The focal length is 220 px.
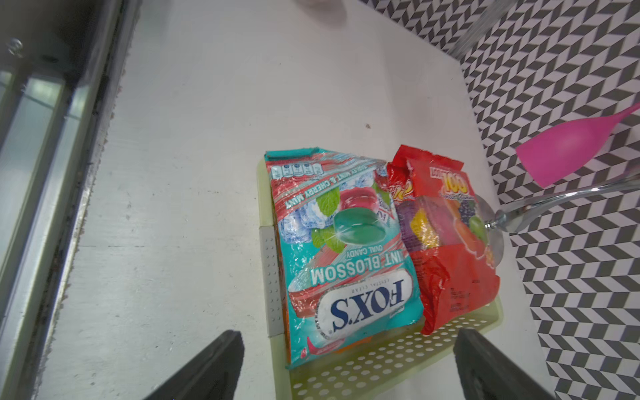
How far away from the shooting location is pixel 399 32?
0.587m

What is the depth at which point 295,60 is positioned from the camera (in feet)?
1.231

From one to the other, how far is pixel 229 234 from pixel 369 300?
6.45 inches

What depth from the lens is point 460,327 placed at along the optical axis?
28.2 centimetres

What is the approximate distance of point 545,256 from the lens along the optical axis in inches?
17.63

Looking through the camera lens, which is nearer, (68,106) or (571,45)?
(68,106)

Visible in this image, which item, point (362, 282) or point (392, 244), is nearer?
point (362, 282)

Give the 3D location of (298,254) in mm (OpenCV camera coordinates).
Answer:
(-28, 34, 177)

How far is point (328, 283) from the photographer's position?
176 millimetres

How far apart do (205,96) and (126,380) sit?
0.281 m

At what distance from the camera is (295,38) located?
0.391m

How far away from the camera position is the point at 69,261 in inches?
7.30

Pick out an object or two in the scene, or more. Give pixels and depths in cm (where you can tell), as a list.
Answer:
- basket (363, 375)
- stand (553, 200)
- teal bag (346, 249): 18.9 cm
- red bag (456, 277): 22.8 cm

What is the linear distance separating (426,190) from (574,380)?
0.478 metres

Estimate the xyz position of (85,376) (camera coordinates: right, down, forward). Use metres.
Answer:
(-0.192, 0.120, 0.172)

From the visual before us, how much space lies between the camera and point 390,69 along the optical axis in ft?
1.655

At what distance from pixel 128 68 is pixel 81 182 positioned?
0.133 meters
